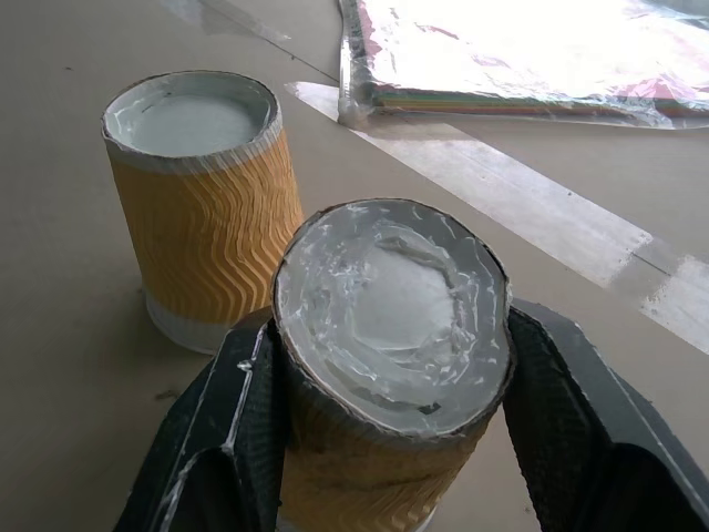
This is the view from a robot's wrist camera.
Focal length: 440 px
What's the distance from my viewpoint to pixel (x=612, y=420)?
6.0 centimeters
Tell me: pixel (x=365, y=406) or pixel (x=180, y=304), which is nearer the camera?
pixel (x=365, y=406)
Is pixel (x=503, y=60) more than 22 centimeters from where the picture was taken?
yes
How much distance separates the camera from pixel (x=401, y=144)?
26.5 centimeters
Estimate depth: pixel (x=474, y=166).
25.3 centimeters
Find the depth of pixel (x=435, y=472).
8.2 centimeters
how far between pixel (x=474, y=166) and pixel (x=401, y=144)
4.6 centimeters
